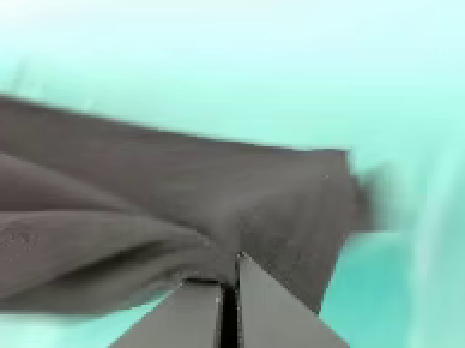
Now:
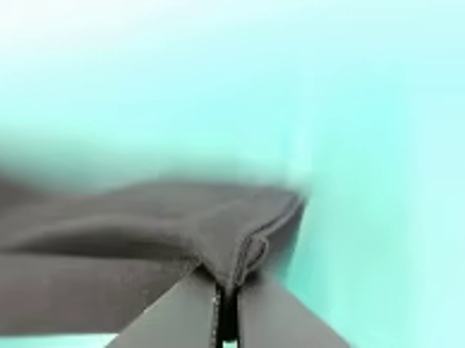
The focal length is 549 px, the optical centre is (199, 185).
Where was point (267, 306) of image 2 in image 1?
on the gripper
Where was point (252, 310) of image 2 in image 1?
on the gripper
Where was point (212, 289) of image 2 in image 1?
on the gripper
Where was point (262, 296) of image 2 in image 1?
on the gripper
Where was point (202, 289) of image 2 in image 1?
on the gripper
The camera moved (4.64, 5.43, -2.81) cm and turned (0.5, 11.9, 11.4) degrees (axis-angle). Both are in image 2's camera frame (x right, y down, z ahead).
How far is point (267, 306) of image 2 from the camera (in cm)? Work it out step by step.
Match in image 1: it moves with the camera, so can't triangulate
Depth by eye ≈ 12.3 cm
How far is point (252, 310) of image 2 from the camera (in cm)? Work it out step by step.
Match in image 1: it moves with the camera, so can't triangulate
Depth by eye ≈ 12.2 cm
